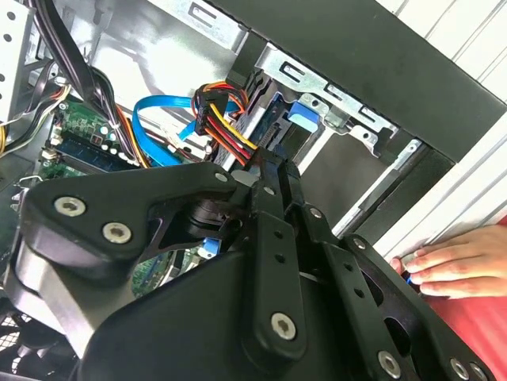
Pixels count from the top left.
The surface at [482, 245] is 3.6 centimeters above the tabletop.
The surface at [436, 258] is 3.5 centimeters above the tabletop.
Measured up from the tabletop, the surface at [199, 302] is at 28.1 centimeters.
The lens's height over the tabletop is 32.9 centimeters.
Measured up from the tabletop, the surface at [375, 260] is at 24.6 centimeters.
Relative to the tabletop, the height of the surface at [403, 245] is 0.0 centimeters.
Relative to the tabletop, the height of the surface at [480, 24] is 0.0 centimeters.
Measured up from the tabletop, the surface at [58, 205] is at 26.8 centimeters.
